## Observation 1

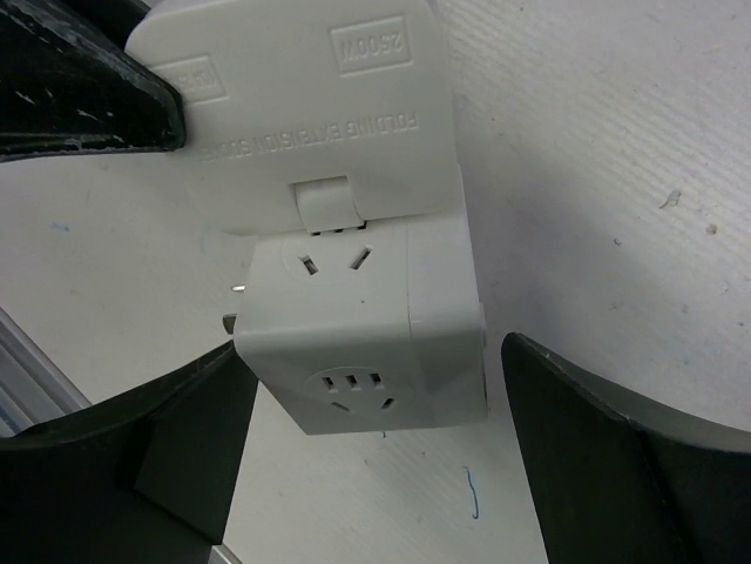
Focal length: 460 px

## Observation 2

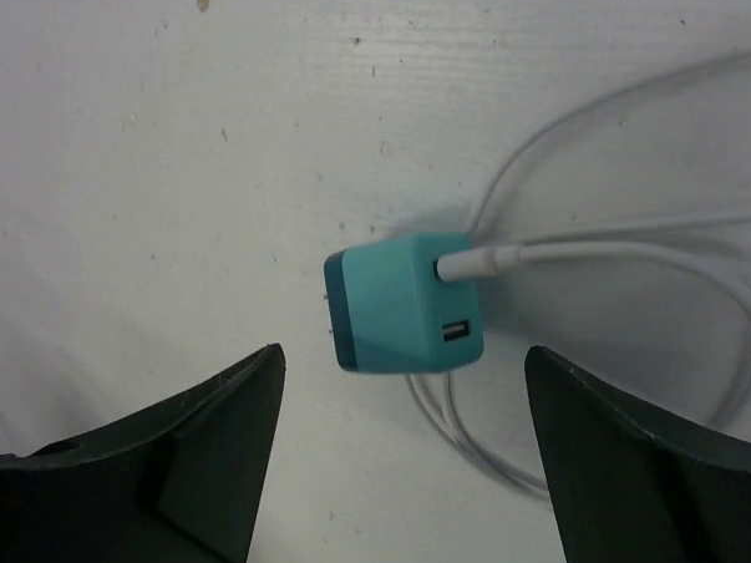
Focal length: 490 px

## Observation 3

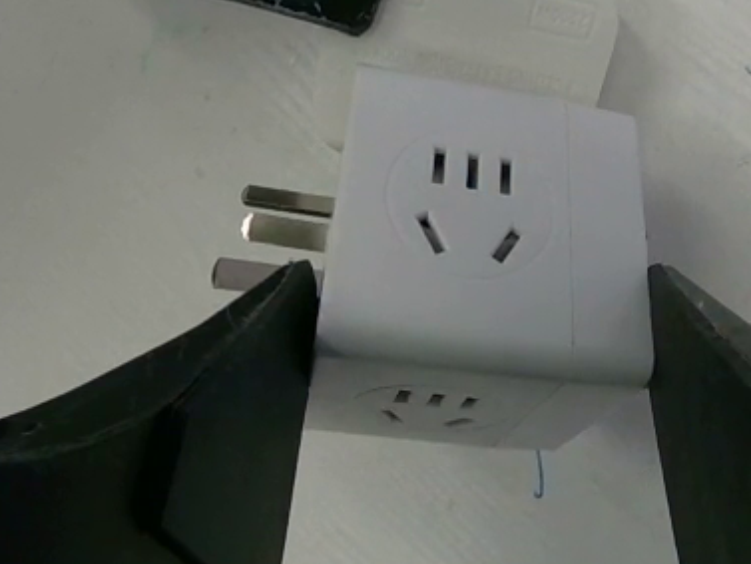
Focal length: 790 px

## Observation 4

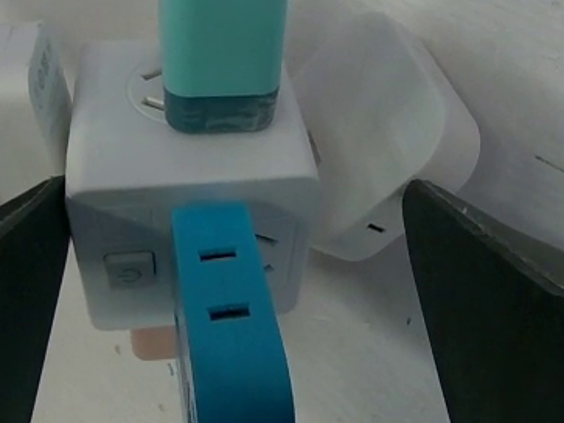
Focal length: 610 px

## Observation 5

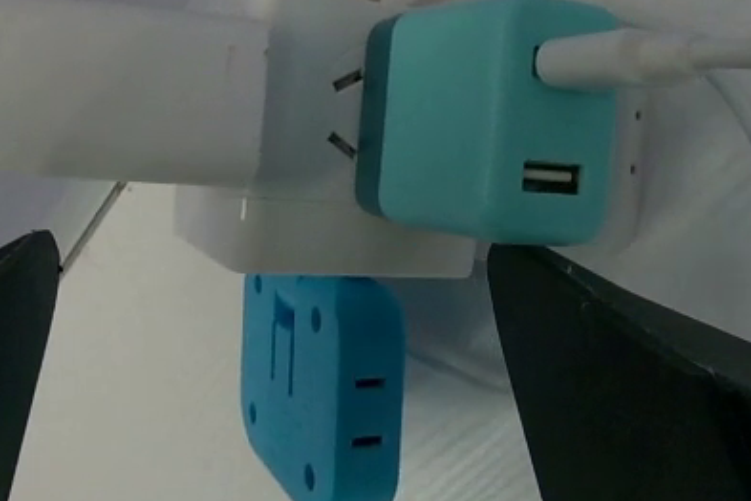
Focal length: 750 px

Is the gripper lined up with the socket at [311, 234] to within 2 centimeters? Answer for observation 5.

Yes

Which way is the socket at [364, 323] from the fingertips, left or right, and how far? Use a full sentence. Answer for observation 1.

With respect to the gripper tips, the lateral displacement of the socket at [364, 323] is 0.3 centimeters left.

